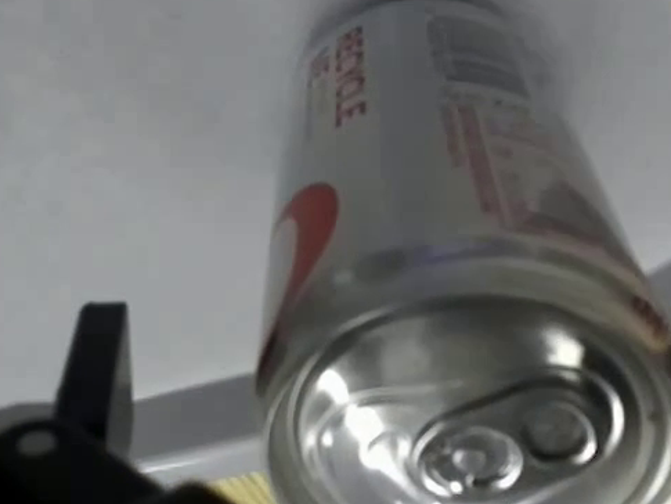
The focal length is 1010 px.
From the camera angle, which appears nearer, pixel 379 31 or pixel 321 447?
pixel 321 447

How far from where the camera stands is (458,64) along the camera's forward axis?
0.175 metres

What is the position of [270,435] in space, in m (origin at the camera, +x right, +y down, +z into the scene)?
(-0.009, 0.025, 0.139)

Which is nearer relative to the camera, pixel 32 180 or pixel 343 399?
pixel 343 399

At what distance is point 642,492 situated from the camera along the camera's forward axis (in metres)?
0.143

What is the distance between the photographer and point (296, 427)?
13.8 cm

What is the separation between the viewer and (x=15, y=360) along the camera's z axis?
0.260 m

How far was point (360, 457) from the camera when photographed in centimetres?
14.0

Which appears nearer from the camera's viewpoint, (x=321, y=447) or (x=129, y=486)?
(x=129, y=486)

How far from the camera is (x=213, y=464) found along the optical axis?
0.849ft

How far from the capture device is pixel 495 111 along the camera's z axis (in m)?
0.161

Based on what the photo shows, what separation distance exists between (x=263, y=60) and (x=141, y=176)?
4.0 cm

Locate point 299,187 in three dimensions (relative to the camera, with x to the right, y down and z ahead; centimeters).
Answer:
(-0.6, -1.0, 16.0)

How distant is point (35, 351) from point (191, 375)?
42 mm

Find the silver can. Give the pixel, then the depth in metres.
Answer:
(482, 414), 0.134 metres

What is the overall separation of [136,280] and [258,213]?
0.119 feet

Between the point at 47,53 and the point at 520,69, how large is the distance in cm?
10.0

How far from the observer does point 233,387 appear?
0.860 feet
